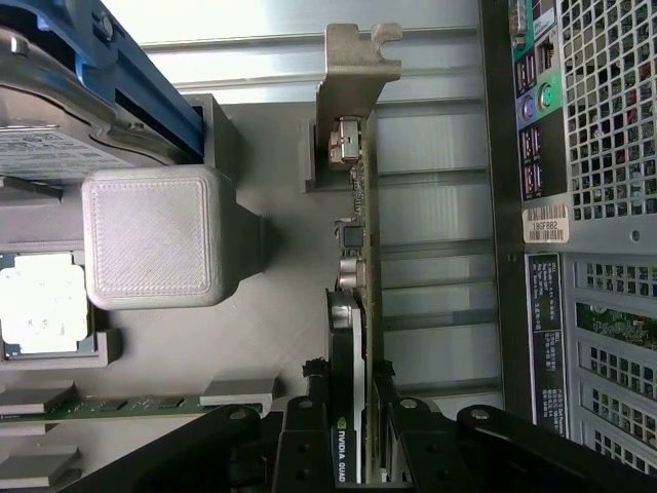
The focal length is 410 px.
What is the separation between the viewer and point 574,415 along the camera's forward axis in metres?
0.208

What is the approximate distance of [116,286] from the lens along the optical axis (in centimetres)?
7.9

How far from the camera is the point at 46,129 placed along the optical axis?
4.54 inches

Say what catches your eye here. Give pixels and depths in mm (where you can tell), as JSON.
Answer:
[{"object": "bent silver metal bracket", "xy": [354, 67]}, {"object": "matte grey plastic tray", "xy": [278, 308], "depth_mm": 221}, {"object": "square processor chip", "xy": [41, 308], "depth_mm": 200}, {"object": "rounded grey block", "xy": [154, 235], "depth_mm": 79}, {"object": "silver hard drive", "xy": [51, 144], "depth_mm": 131}, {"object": "narrow green memory stick", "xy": [114, 408], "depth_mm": 199}]

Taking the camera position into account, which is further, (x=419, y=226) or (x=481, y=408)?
(x=419, y=226)

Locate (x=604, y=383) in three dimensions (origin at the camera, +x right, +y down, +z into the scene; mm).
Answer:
(129, 61, 186)

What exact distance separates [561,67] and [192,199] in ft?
0.563

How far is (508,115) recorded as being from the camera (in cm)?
20.9

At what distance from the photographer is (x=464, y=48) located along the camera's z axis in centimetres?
22.3

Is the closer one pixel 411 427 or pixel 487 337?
pixel 411 427

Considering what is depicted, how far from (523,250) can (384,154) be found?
3.53 inches

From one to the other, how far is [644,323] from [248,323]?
18.0cm

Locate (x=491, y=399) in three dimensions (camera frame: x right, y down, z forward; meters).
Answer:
(0.093, 0.083, 0.227)

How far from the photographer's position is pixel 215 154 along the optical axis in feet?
0.589

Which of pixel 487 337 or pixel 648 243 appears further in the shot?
pixel 487 337

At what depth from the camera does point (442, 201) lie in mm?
225

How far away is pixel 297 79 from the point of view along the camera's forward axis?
0.223 m

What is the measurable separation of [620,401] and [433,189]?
0.432ft
